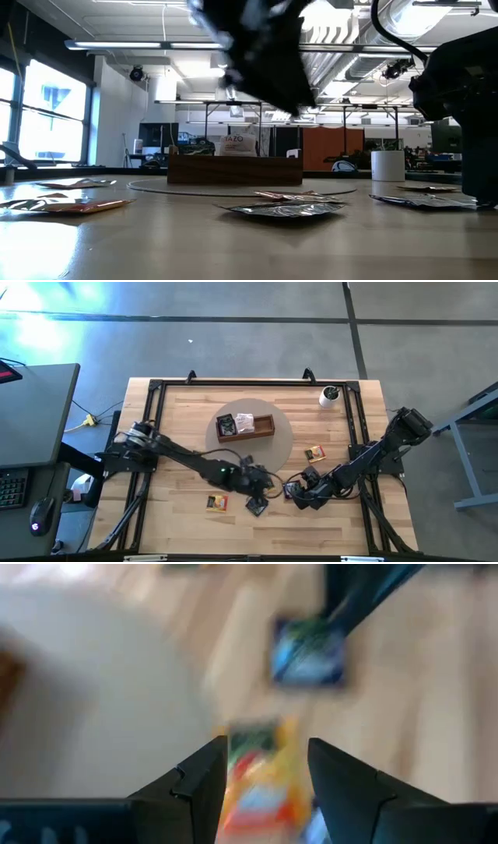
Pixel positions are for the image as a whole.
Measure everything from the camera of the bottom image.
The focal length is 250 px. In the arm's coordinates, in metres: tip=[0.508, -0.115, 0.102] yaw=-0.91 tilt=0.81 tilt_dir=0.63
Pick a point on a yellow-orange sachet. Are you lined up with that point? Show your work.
Yellow-orange sachet: at (261, 785)
Where the gripper would land if lowered straight down: (261, 782)
Error right in the image ≈ 0.000 m
Error up in the image ≈ -0.003 m
Image right, in the arm's axes = (cos(yaw), sin(yaw)) = (cos(-0.91), sin(-0.91)) = (0.614, -0.790)
Image up, in the arm's axes = (-sin(yaw), cos(yaw)) = (0.790, 0.614)
Move = error right · image right + error up · image up = 0.000 · (0.614, -0.790) + (-0.003) · (0.790, 0.614) = (-0.002, -0.002) m
Goal = tip + move = (0.508, -0.115) + (-0.002, -0.002) = (0.506, -0.117) m
Length of the move = √((-0.002)² + (-0.002)²) = 0.003 m
Lined up (within 0.02 m)? 0.003 < 0.02, so yes
